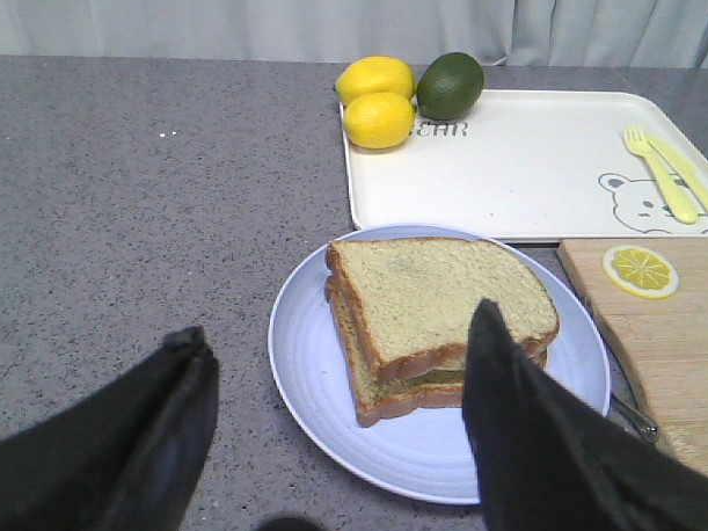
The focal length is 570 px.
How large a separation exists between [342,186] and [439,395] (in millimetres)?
250

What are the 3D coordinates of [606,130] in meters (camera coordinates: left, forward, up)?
(-0.288, 0.648, 0.154)

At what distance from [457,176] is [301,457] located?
0.327m

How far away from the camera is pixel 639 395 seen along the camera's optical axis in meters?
0.383

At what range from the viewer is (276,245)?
0.482m

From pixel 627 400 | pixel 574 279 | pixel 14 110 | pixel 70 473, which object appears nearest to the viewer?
pixel 70 473

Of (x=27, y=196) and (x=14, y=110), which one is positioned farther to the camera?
(x=14, y=110)

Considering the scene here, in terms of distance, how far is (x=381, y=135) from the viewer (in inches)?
22.13

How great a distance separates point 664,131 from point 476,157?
23.3 cm

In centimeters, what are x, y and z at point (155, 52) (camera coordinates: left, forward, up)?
(25.0, 71.1, 26.8)

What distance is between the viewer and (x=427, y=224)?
0.461 m

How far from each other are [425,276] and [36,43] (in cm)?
60.3

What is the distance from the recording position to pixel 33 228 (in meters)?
0.478

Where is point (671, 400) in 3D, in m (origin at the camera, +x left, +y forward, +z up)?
(-0.205, 0.375, -0.087)

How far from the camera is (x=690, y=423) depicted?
0.363 metres

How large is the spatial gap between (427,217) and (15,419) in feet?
1.139

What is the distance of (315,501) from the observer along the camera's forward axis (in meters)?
0.331

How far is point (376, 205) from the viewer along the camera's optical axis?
0.525 meters

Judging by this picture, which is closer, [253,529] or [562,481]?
[562,481]

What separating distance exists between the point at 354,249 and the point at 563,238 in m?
0.204

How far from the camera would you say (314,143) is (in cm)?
59.9

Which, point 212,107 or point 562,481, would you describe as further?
point 212,107

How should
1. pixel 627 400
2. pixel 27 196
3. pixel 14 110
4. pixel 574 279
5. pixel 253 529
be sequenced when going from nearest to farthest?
pixel 253 529 → pixel 627 400 → pixel 574 279 → pixel 27 196 → pixel 14 110
